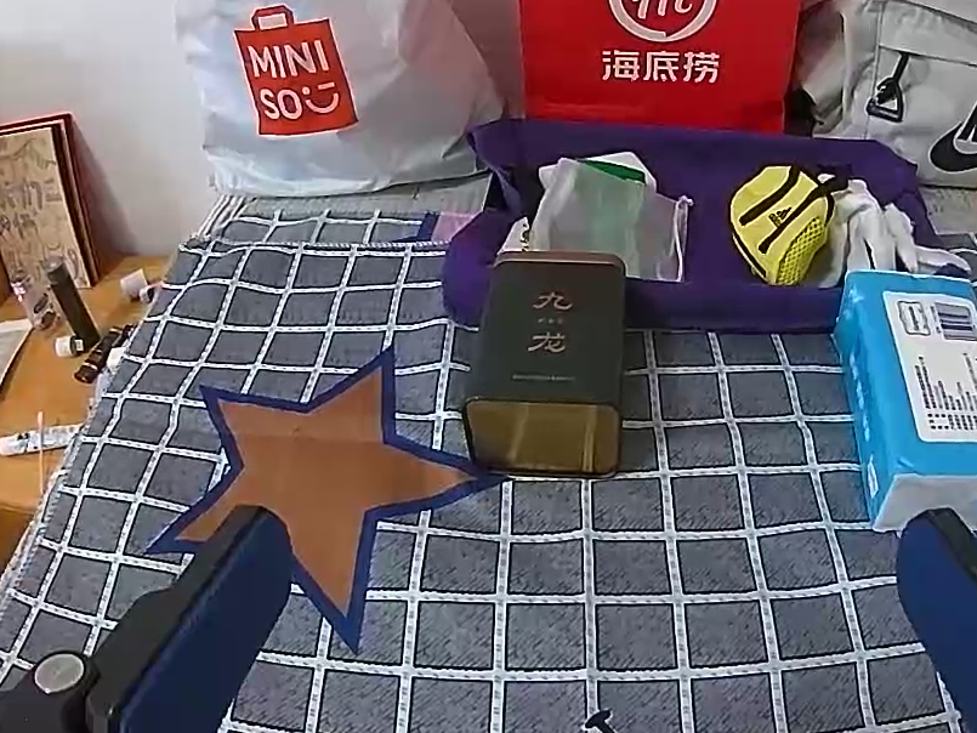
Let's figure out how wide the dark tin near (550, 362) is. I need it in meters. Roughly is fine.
Measured across, the dark tin near (550, 362) comes to 0.08 meters.
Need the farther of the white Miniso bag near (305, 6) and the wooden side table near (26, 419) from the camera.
Checking the white Miniso bag near (305, 6) against the wooden side table near (26, 419), the farther from the camera turns out to be the wooden side table.
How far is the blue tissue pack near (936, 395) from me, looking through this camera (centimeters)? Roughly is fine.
From where the picture was taken, the blue tissue pack near (936, 395) is about 37 centimeters away.
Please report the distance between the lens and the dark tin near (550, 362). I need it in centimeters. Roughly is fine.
The dark tin near (550, 362) sits 38 centimeters from the camera.
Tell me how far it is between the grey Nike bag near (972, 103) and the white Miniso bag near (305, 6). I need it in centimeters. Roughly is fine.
The 3D distance between the grey Nike bag near (972, 103) and the white Miniso bag near (305, 6) comes to 55 centimeters.
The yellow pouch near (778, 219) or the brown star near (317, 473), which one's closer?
In this photo, of the brown star near (317, 473) and the yellow pouch near (778, 219), the one closer to the camera is the brown star.
